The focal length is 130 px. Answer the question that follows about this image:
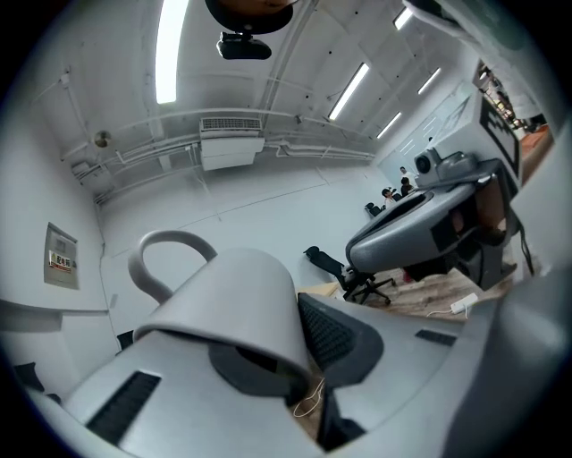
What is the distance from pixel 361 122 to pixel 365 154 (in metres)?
1.17

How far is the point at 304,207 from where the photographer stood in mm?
2361

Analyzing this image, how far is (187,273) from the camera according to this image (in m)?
1.26

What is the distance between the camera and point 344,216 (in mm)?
2707

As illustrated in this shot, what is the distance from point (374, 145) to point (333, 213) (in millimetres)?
4335

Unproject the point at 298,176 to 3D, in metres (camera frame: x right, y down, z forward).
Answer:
(0.212, -1.055, 2.677)

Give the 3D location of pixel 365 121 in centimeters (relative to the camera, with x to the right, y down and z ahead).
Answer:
(268.0, -366.0, 353.0)

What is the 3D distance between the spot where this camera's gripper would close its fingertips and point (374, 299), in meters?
1.83

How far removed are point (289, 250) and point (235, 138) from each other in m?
1.73

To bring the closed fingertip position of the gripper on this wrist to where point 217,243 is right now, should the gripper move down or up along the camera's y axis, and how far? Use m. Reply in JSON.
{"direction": "down", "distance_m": 0.144}

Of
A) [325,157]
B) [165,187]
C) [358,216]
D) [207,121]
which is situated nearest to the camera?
[207,121]

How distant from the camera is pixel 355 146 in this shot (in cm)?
394.6

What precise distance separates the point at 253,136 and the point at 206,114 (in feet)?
2.58

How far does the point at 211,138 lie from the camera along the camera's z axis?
140.1cm

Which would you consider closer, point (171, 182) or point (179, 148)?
point (179, 148)

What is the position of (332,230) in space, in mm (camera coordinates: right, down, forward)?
(809, 48, 2400)

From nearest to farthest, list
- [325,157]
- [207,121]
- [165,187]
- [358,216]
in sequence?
[207,121]
[165,187]
[358,216]
[325,157]

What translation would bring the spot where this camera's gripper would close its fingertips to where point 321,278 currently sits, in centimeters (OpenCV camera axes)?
(49.0, 70.6, 179.7)

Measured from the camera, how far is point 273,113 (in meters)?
1.56

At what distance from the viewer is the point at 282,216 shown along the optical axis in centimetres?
210.8

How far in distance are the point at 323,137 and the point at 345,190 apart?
1.48 metres

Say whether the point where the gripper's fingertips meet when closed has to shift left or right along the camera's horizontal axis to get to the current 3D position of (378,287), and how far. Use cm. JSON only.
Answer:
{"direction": "right", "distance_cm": 120.5}

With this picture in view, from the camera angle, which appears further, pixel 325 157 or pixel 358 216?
pixel 325 157

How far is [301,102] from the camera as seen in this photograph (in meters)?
2.11

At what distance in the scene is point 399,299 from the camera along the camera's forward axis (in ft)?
3.62

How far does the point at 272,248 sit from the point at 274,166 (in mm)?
1668
